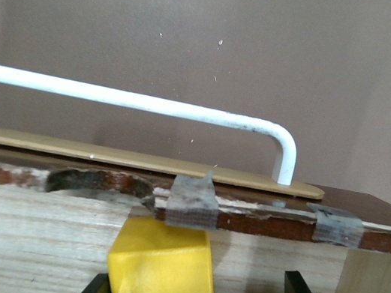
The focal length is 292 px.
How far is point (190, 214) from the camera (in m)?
0.111
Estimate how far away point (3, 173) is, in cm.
10.2
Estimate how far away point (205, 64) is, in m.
0.273
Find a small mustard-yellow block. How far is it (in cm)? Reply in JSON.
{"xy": [165, 280], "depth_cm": 13.4}
